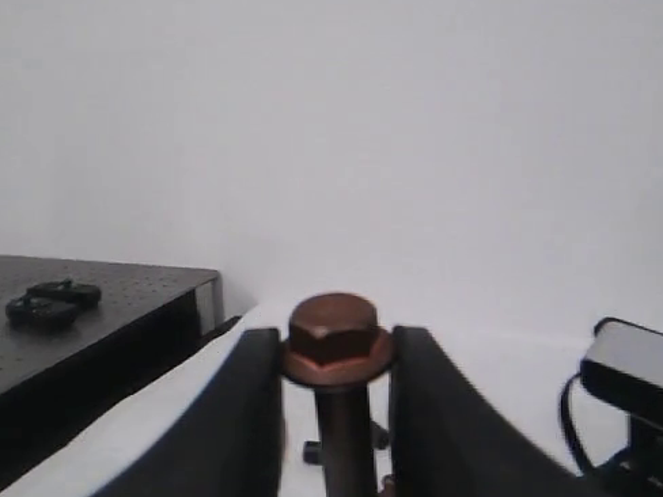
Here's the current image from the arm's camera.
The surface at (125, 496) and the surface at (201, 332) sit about 91 centimetres from each other.
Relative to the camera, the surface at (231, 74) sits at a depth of 93 centimetres.
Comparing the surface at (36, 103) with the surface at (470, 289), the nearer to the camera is the surface at (470, 289).
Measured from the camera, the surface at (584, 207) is 79 centimetres away.
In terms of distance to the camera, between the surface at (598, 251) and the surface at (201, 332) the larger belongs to the surface at (201, 332).
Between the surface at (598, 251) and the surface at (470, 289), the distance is 16 centimetres.
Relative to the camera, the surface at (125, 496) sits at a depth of 7 centimetres.
